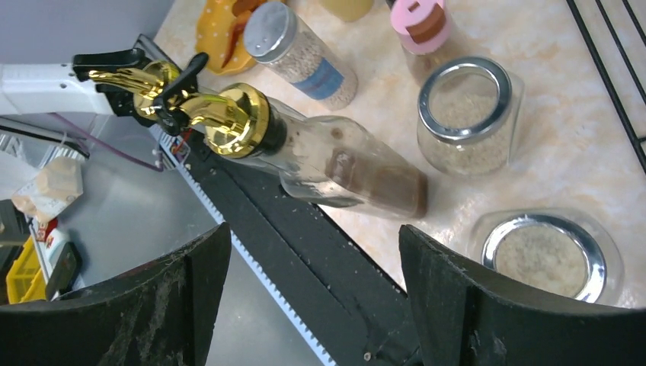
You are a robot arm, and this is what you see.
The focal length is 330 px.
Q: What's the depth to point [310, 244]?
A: Approx. 16.6in.
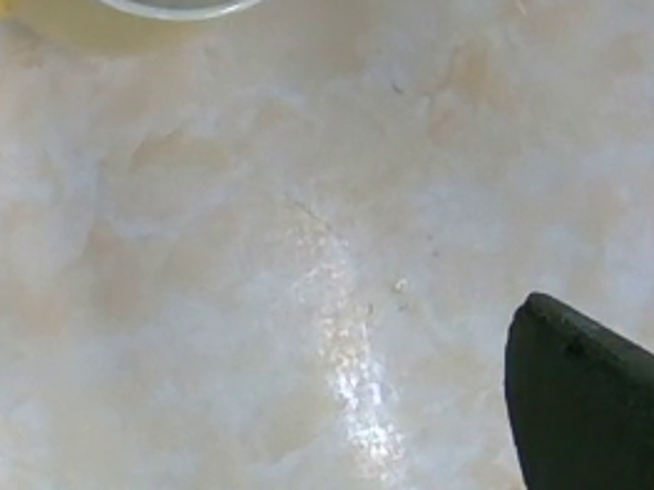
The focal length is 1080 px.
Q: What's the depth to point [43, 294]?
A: Approx. 12.8in.
